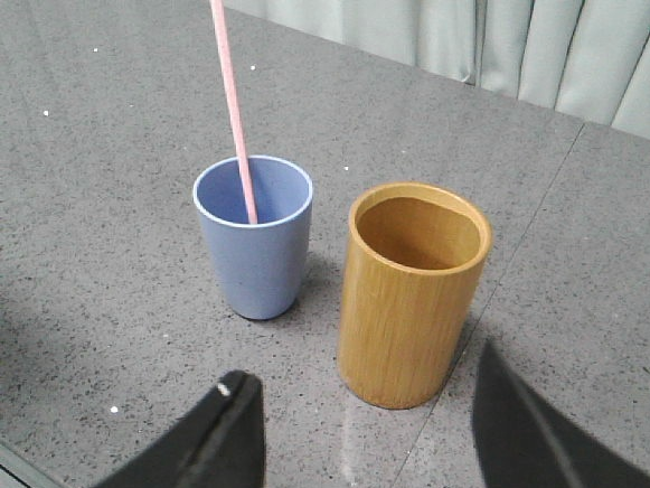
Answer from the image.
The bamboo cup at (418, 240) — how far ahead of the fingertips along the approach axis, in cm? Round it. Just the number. 25
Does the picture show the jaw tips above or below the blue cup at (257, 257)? below
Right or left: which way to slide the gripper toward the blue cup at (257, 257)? left
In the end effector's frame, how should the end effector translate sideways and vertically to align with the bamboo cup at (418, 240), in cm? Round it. right 4, down 5
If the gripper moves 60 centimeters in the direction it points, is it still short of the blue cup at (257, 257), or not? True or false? false
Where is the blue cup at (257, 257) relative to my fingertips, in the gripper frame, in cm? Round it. left 7, down 6, forward 24
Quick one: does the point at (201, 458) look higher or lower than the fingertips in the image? lower
